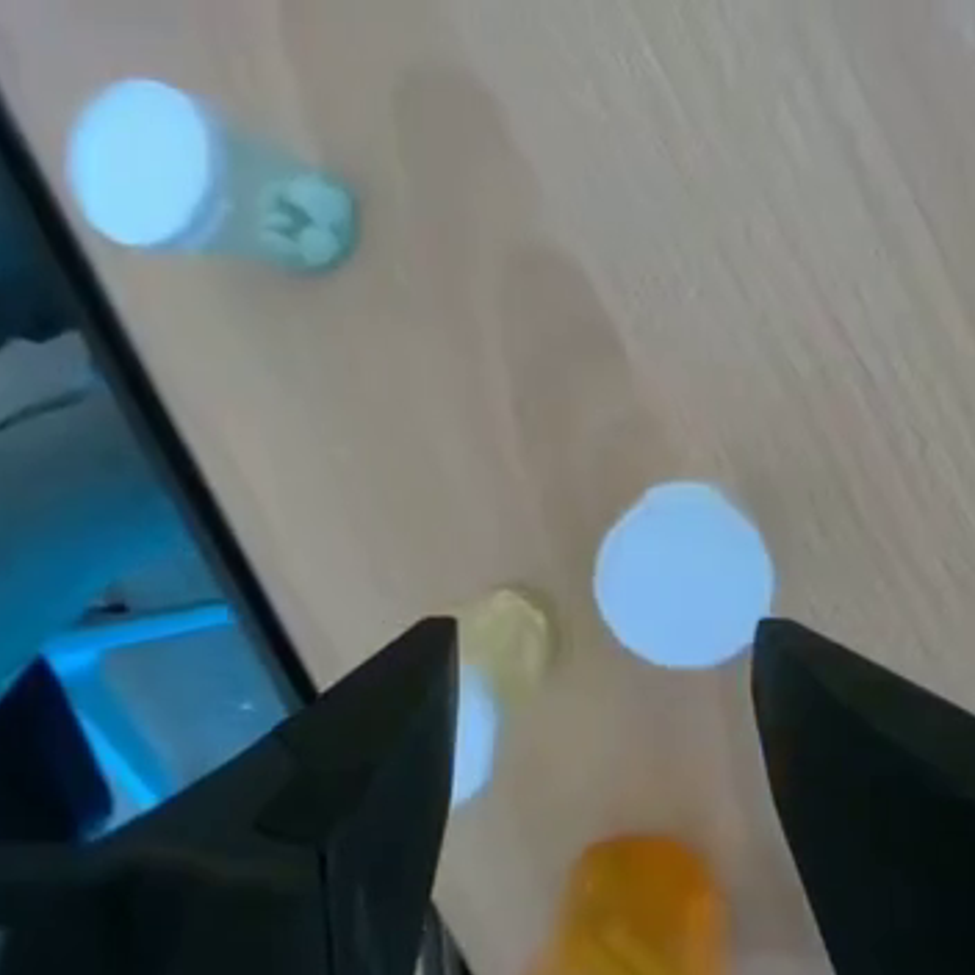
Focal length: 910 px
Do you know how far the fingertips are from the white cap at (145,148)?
Approximately 11.0 cm.
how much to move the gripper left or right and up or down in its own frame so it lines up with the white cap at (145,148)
7.4 cm left, then 5.7 cm up.
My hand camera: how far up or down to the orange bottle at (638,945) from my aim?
9.1 cm down.
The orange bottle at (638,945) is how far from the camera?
Approximately 17.8 cm.
